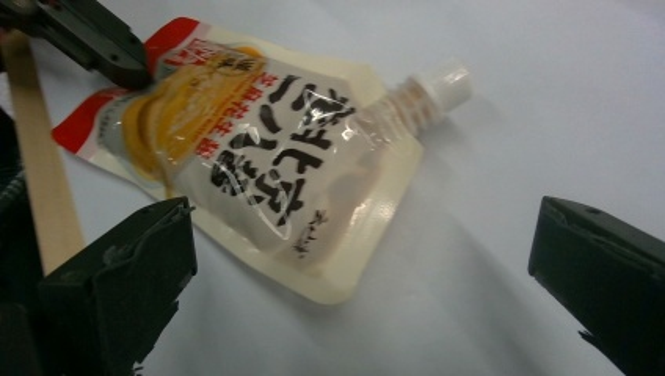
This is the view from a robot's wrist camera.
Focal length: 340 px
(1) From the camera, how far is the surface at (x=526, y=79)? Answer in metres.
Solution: Roughly 0.148m.
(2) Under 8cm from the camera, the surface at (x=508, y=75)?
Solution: No.
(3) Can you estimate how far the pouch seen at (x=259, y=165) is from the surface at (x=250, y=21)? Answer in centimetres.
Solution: Roughly 11.0cm.
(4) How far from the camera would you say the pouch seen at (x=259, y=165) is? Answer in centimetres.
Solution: Roughly 12.2cm.
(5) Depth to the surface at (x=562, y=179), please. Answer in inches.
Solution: Roughly 5.0in.
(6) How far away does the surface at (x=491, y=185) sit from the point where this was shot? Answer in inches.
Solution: Roughly 5.1in.
